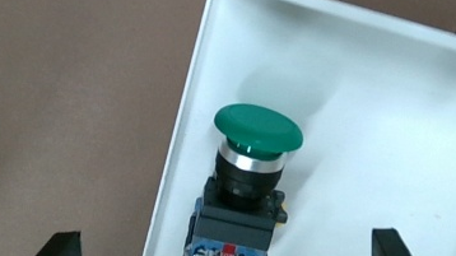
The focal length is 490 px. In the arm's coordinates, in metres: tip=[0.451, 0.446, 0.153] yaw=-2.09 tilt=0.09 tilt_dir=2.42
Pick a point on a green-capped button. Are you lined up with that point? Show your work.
Green-capped button: pixel (260, 133)
Spot straight below the gripper: (233, 187)
Error right in the image ≈ 0.012 m
Error up in the image ≈ 0.022 m
Image right, in the arm's axes = (cos(yaw), sin(yaw)) = (cos(-2.09), sin(-2.09)) = (-0.496, -0.868)
Image up, in the arm's axes = (-sin(yaw), cos(yaw)) = (0.868, -0.496)
Move = error right · image right + error up · image up = 0.012 · (-0.496, -0.868) + 0.022 · (0.868, -0.496) = (0.013, -0.021) m
New position = tip + move = (0.451, 0.446) + (0.013, -0.021) = (0.464, 0.425) m
Distance to move = √(0.013² + (-0.021)²) = 0.025 m
Lined up (within 0.02 m)? 0.025 ≥ 0.02, so no
